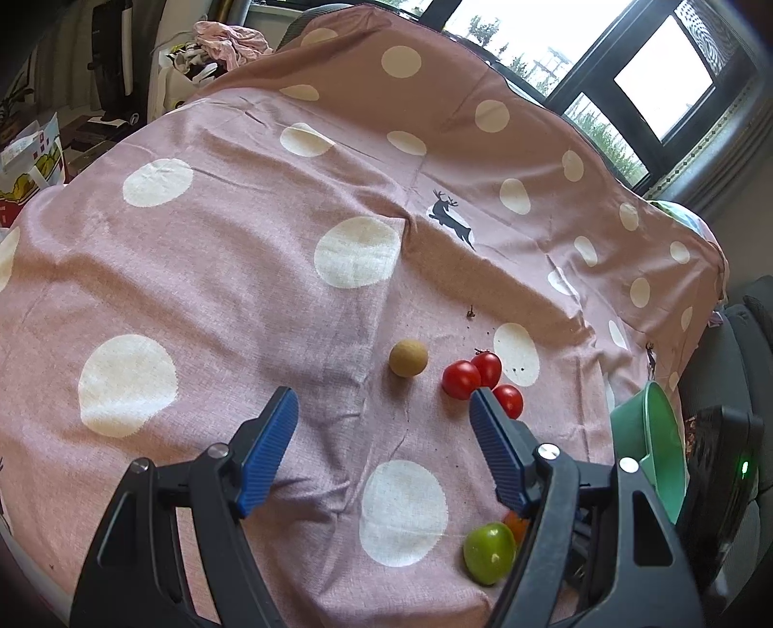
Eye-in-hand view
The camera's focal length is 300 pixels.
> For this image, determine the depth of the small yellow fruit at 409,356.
Depth: 191 mm.
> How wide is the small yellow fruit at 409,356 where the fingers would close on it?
It measures about 26 mm.
